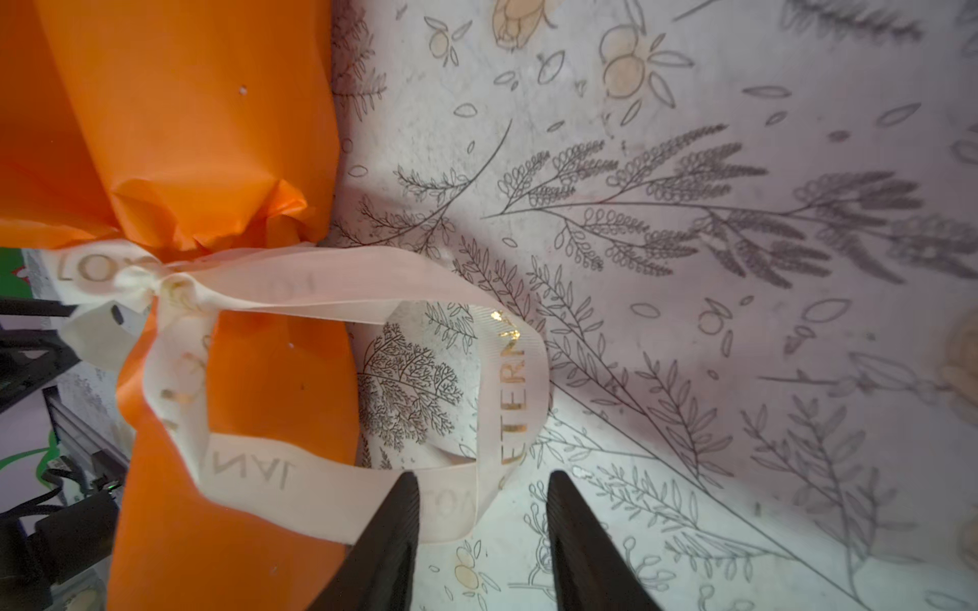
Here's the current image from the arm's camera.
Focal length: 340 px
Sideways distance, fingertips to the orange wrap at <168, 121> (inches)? 3.5 inches left.
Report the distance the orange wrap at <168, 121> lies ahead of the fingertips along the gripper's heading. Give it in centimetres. Roughly 5.0 centimetres.
